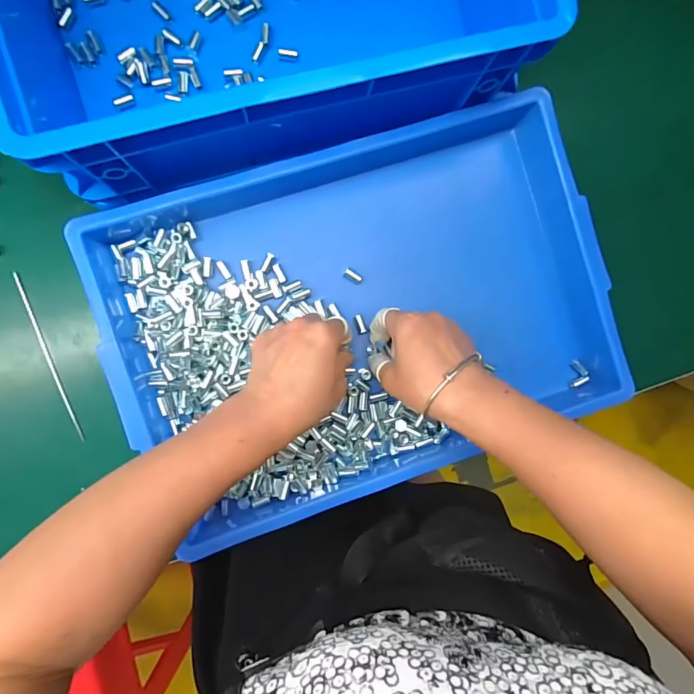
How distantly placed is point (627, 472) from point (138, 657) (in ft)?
2.79

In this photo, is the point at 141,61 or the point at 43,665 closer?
the point at 43,665

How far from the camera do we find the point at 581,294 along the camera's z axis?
389mm

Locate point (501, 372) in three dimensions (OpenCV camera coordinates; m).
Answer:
(0.170, 0.027, 0.453)

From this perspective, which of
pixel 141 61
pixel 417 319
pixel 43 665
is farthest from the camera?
pixel 141 61

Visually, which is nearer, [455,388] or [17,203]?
[455,388]

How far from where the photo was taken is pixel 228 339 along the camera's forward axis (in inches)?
14.63

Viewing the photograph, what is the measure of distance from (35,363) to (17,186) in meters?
0.16

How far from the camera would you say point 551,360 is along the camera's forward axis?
16.74 inches

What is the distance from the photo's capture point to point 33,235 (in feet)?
1.23

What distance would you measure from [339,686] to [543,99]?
1.436 ft

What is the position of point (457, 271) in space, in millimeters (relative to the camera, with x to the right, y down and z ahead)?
(120, -82, 445)

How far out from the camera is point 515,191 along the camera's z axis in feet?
1.35

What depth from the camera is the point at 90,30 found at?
14.12 inches

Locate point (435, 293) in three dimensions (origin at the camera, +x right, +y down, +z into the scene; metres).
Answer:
(0.096, -0.059, 0.446)

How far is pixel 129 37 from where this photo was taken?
0.36 m

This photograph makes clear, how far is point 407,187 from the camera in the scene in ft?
1.38

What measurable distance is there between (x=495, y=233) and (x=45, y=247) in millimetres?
433

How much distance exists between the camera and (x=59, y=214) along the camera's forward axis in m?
0.38

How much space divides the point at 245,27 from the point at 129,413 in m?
0.35

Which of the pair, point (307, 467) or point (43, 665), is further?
point (307, 467)

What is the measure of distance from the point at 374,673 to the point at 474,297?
0.36 meters

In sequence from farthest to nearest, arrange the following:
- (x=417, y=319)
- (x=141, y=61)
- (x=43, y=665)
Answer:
1. (x=141, y=61)
2. (x=417, y=319)
3. (x=43, y=665)
